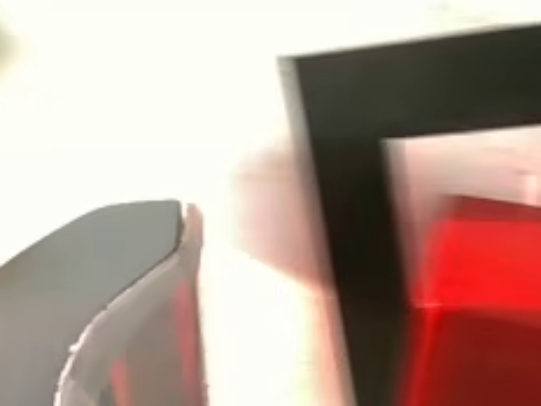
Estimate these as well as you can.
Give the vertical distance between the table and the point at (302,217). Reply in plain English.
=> It's 0.0 cm up.
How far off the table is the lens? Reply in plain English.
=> The camera is at 16.3 cm.
